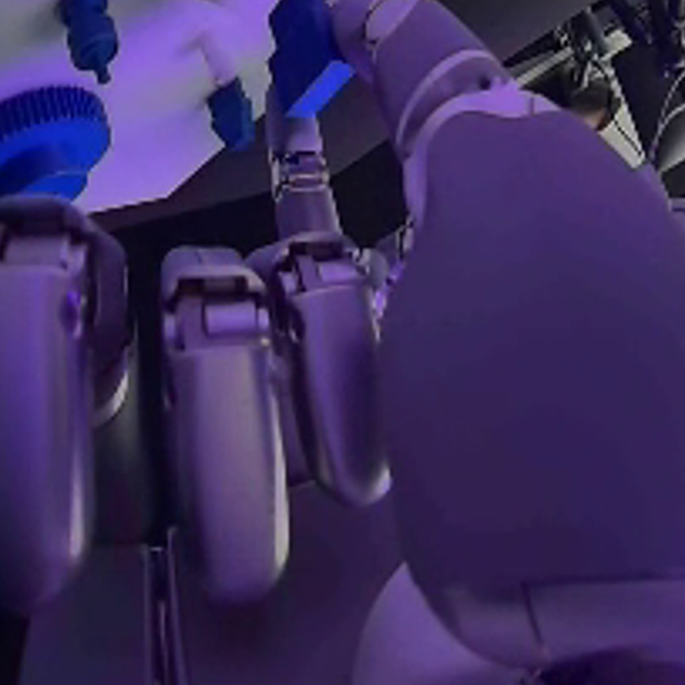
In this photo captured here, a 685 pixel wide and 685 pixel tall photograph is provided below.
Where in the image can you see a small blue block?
(300, 41)

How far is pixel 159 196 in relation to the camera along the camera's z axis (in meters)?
0.31

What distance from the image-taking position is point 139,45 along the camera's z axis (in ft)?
0.44

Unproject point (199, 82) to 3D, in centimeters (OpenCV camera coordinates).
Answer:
(-6.7, -9.1, 18.4)

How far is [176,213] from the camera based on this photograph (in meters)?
0.41

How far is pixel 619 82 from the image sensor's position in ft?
3.58

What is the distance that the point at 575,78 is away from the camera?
1263 millimetres

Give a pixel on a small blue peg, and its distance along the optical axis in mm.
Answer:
(88, 25), 98 mm

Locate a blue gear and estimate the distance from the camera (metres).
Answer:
(31, 149), 0.129 metres

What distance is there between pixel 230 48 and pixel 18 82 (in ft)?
0.28

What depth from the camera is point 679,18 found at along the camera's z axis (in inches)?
19.37

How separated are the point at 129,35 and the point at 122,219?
0.806 feet

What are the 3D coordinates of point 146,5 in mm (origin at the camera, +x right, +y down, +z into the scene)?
(-64, -80, 117)

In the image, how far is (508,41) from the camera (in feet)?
1.42

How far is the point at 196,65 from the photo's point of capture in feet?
0.56
